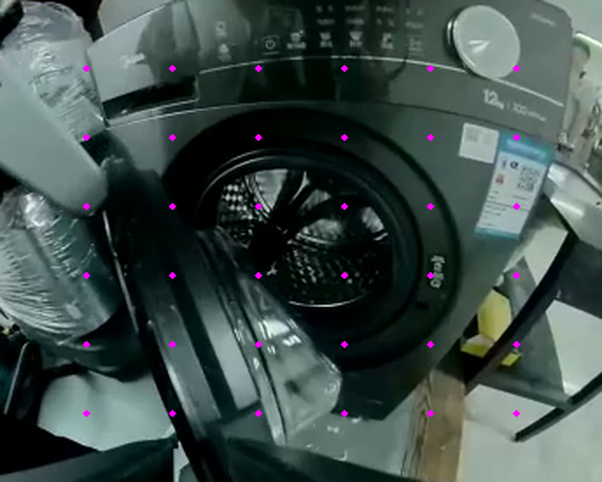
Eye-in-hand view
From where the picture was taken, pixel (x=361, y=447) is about 59.3 cm away.
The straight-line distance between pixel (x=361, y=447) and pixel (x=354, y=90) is 75.7 cm.
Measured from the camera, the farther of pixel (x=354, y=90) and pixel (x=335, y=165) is pixel (x=335, y=165).
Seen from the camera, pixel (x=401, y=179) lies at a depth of 31.5 cm.
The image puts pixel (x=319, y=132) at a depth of 30.4 cm.
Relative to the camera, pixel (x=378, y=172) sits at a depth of 31.9 cm.
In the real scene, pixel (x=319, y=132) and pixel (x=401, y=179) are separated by 10.2 cm, point to point.
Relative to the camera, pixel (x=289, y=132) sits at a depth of 31.0 cm.
